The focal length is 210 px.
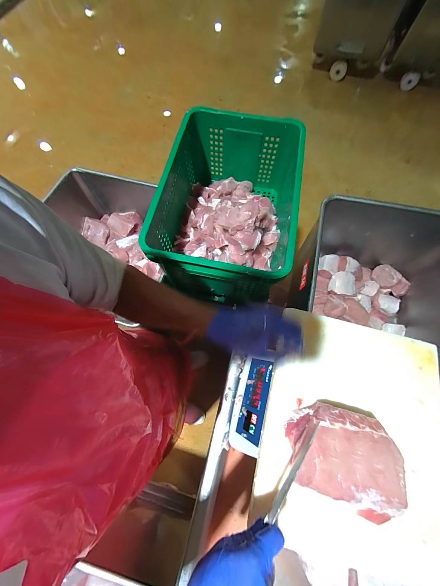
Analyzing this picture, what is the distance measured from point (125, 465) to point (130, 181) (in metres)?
1.112

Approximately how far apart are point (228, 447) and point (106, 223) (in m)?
1.195

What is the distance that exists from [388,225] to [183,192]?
98.9cm

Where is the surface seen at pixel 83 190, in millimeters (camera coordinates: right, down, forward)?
(-689, -521, 1072)

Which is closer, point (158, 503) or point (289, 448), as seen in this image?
point (289, 448)

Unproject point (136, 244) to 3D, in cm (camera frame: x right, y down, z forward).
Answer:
(-45.5, -26.4, 115.6)

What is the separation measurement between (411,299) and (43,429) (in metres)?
1.664

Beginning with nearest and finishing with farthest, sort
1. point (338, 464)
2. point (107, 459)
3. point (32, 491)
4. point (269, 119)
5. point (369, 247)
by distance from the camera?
point (32, 491)
point (107, 459)
point (338, 464)
point (269, 119)
point (369, 247)

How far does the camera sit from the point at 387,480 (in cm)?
29.9

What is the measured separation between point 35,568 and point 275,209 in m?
0.898

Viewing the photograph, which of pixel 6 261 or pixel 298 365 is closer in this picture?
pixel 6 261

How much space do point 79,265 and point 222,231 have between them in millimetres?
428

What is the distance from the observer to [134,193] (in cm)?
108.4

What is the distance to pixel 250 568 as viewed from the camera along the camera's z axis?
0.237 m

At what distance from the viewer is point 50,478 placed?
0.518ft

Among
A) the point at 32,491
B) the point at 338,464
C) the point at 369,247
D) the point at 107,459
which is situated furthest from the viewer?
the point at 369,247

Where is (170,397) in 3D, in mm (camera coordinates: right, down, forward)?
(-93, 195, 393)

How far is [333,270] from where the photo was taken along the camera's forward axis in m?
1.223

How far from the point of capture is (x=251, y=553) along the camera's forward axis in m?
0.248

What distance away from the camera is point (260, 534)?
10.43 inches

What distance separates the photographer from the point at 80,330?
16.1cm

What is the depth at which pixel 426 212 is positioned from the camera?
2.975 feet

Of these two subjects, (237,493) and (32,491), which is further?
(237,493)
